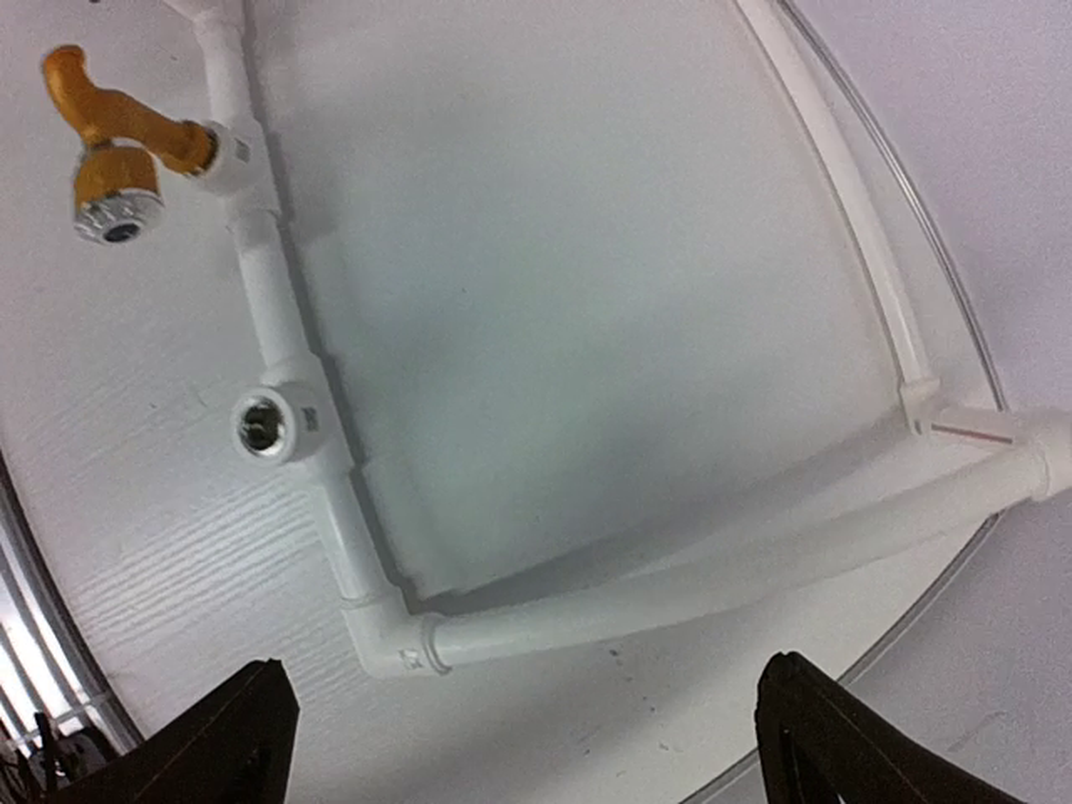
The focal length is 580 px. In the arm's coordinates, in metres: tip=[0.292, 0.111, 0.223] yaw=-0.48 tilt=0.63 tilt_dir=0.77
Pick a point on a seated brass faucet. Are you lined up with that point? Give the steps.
Seated brass faucet: pixel (118, 191)
Going straight down, the gripper lands at: (436, 546)
Error right in the picture: about -0.137 m
Error up in the picture: about 0.140 m
Picture right, in the arm's axes = (cos(yaw), sin(yaw)) = (cos(-0.48), sin(-0.48)) = (0.887, -0.462)
Picture up, in the arm's axes = (-sin(yaw), cos(yaw)) = (0.462, 0.887)
Move = error right * picture right + error up * picture up = -0.137 * (0.887, -0.462) + 0.140 * (0.462, 0.887) = (-0.057, 0.187) m
Target = tip + move = (0.292, 0.111) + (-0.057, 0.187) = (0.235, 0.298) m
Distance to move = sqrt((-0.057)^2 + 0.187^2) = 0.195 m
Lined up (within 0.02 m)? 0.195 >= 0.02, so no
